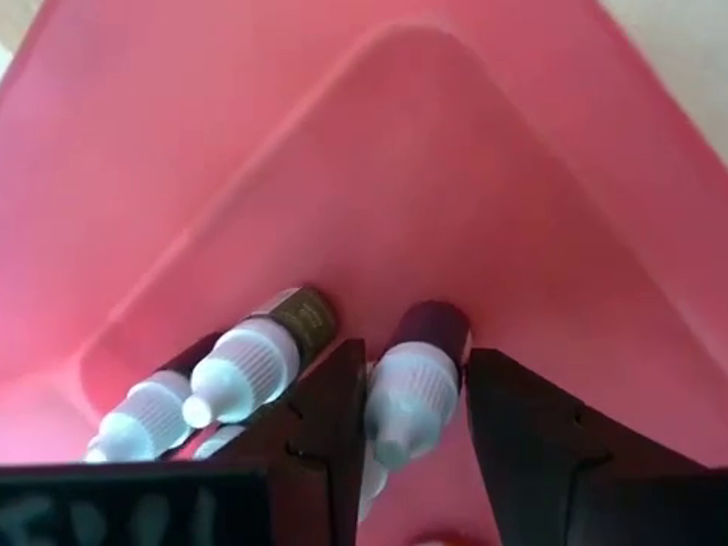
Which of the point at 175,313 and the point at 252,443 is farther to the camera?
the point at 175,313

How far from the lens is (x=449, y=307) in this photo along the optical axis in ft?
0.40

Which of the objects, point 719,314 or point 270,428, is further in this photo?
point 719,314

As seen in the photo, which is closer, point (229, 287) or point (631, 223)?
point (631, 223)

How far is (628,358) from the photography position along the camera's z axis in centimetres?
11.6

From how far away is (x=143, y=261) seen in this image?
14.9cm

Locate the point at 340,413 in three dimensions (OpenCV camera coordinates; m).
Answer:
(-0.003, 0.021, 0.073)

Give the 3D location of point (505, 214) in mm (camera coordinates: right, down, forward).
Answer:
(34, -14, 115)

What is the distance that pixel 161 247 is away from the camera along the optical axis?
0.14 metres

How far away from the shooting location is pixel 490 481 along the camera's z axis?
0.281 feet

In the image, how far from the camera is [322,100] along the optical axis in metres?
0.12

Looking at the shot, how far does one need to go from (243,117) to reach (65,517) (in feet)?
0.35

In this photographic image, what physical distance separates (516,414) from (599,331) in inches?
2.19

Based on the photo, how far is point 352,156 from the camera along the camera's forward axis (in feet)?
0.40

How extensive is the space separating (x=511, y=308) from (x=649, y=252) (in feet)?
0.11

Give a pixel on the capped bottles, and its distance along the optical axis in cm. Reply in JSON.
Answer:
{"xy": [252, 357], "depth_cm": 10.4}

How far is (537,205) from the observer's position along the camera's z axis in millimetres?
113

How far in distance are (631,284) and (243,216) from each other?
0.326 feet
